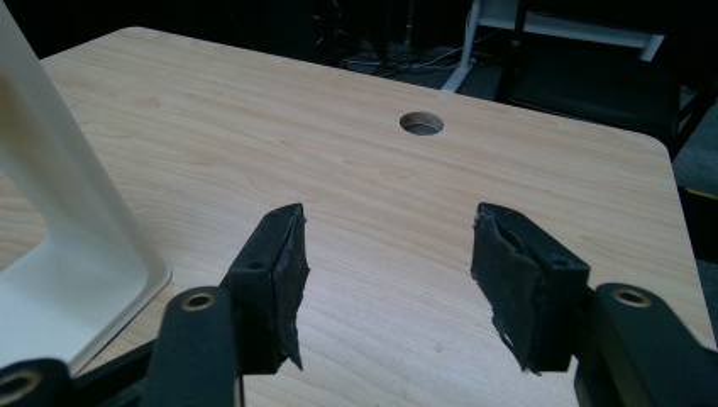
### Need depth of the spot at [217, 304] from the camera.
0.065 m

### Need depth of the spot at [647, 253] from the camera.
0.288 m

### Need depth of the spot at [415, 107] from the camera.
0.441 m

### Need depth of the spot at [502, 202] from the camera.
0.328 m

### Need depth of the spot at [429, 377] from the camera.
0.219 m

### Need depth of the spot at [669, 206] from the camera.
0.327 m

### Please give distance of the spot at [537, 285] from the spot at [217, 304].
0.060 m

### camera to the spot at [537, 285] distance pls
0.072 m

